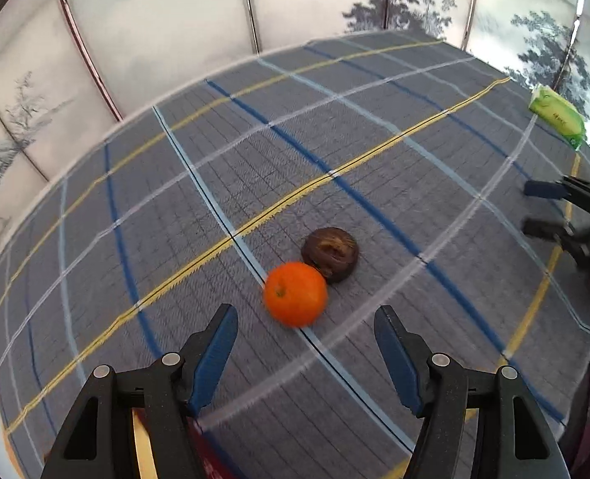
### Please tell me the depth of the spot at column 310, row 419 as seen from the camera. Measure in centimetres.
13.3 cm

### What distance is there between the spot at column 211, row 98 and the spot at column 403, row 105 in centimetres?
27.3 cm

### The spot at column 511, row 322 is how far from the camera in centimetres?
14.0 cm

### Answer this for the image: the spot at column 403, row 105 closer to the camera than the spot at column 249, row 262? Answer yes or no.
no

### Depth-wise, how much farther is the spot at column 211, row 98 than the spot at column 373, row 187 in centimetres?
11.3 cm

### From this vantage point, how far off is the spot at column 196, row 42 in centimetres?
54.3 cm

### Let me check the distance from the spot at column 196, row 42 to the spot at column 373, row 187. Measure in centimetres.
72.4 cm

